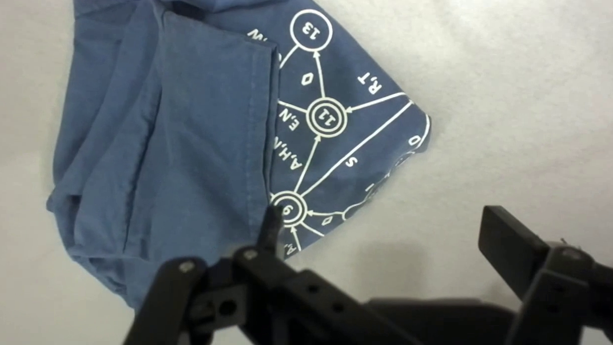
Query: Compute the depth of pixel <521, 244> in camera coordinates. [meters] Round it.
Result: 0.13m
Query: What's the range from the camera to the cloth near <209, 150>, in meters? Round it.
Result: 0.27m
Query: If I'm looking through this camera, how far away is pixel <152, 31>, in meters? Round it.
Result: 0.27m
Query: Pixel <70, 316> vs pixel <596, 56>, which is nearer the lens?
Result: Pixel <596, 56>
